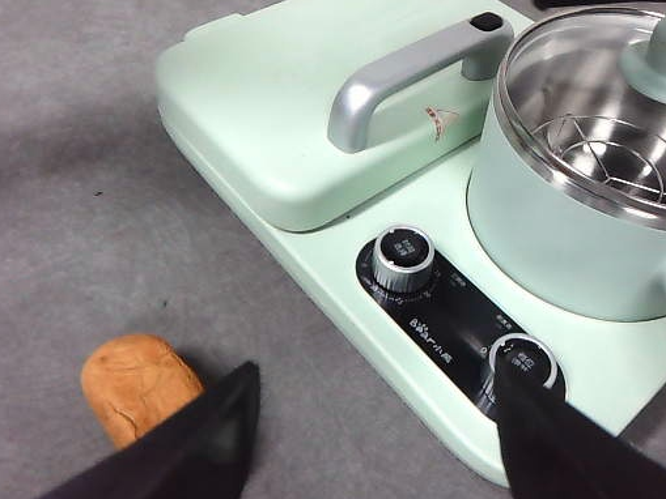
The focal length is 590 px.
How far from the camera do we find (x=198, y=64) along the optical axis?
0.389m

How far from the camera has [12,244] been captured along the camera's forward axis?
0.412 metres

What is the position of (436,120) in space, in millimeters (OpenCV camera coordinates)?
(64, -80, 362)

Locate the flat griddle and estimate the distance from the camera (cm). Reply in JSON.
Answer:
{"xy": [312, 110], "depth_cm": 36.2}

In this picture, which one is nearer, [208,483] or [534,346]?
[208,483]

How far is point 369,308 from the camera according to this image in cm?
31.8

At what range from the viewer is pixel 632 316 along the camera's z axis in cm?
30.9

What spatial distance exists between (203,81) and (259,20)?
3.19 inches

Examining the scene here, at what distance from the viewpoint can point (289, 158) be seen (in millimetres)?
339

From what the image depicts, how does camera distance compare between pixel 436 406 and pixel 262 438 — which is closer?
pixel 436 406

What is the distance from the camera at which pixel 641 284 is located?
11.10 inches

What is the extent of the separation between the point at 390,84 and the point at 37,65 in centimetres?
35.8

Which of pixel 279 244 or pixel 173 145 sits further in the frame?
pixel 173 145

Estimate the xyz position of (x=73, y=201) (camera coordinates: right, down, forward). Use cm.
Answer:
(-18.3, -3.4, 43.5)

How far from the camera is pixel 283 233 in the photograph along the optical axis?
34.9cm

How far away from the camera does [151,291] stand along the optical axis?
390 millimetres

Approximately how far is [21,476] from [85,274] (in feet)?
0.417

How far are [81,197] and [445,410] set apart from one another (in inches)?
11.92
